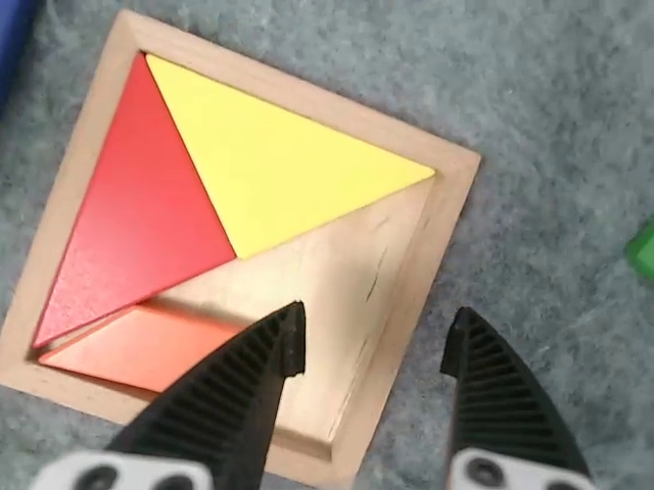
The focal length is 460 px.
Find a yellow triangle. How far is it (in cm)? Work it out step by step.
Position in the image: (267, 174)
Edge pixels: (235, 251), (291, 112)
Apparent span = sqrt((291 - 235)^2 + (251 - 112)^2) = 150 px
Physical span ≈ 4.9 cm
Depth = focal length * physical span / apparent span = 460 * 4.9 / 150 = 15.0 cm
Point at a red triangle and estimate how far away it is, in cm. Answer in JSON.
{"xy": [134, 226], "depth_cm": 14.8}
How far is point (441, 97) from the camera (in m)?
0.160
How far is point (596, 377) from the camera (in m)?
0.168
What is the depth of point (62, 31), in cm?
15.3
